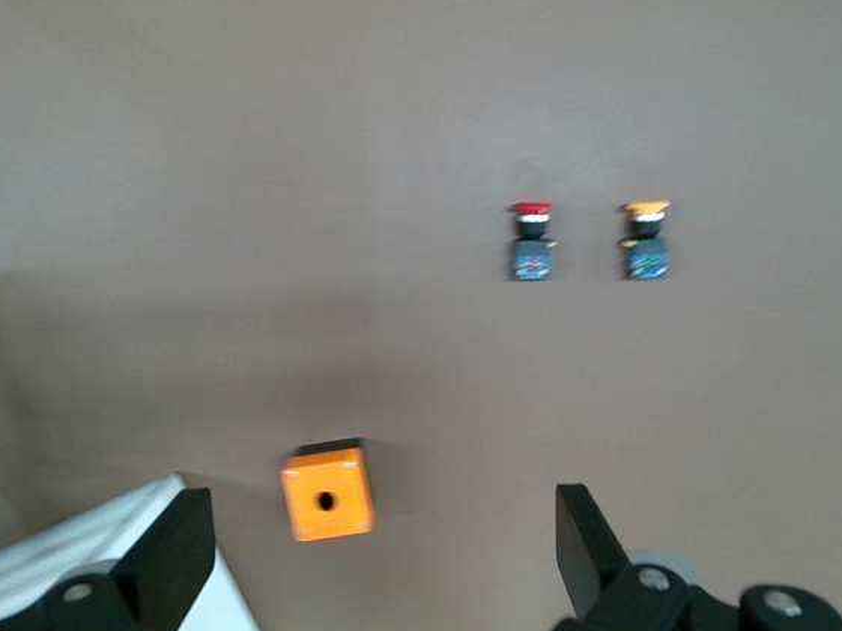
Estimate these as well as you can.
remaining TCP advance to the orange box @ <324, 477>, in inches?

Around 15.7 in

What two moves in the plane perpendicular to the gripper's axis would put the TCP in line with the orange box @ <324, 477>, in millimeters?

Left by 84 mm, then down by 179 mm

